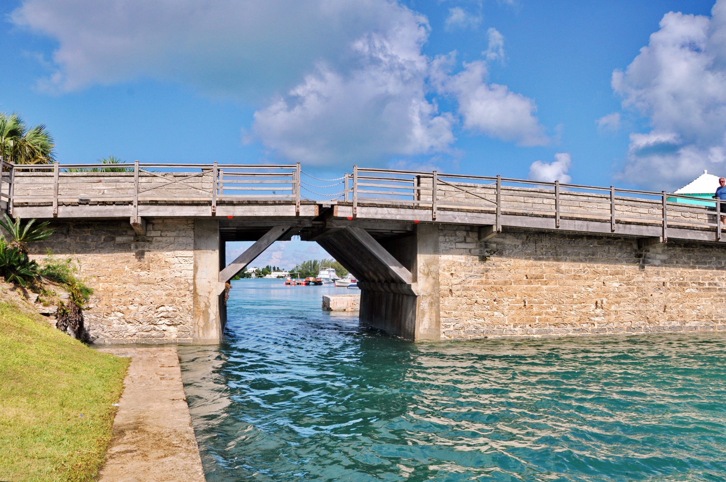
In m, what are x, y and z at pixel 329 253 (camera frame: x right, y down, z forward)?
(-1.44, 0.54, 21.14)

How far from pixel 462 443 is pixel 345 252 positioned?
12414mm

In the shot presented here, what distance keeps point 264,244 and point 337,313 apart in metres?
14.7

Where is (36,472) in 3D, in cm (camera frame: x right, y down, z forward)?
(-308, 219, 457)

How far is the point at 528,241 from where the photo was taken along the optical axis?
17047 mm

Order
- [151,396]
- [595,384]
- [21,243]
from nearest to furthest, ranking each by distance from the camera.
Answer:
1. [151,396]
2. [595,384]
3. [21,243]

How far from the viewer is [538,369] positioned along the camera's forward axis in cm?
1209

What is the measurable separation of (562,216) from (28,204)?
55.7 feet

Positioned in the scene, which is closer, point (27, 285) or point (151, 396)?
point (151, 396)

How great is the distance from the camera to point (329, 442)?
701 centimetres

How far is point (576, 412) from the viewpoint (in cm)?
855

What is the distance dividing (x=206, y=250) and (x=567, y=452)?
11462 mm

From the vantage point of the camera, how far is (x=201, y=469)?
16.4ft

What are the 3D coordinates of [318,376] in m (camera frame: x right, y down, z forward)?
(-1.03, 3.16, 11.27)

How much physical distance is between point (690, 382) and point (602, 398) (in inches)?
119

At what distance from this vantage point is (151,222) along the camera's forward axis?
48.4 ft

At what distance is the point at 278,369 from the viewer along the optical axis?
12211mm

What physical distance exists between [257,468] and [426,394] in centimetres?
442

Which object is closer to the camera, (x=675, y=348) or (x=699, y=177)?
(x=675, y=348)

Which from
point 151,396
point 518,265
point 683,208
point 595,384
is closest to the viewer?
point 151,396

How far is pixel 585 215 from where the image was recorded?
1723 centimetres

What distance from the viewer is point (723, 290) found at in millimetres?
20000

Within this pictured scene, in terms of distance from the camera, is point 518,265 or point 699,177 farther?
point 699,177
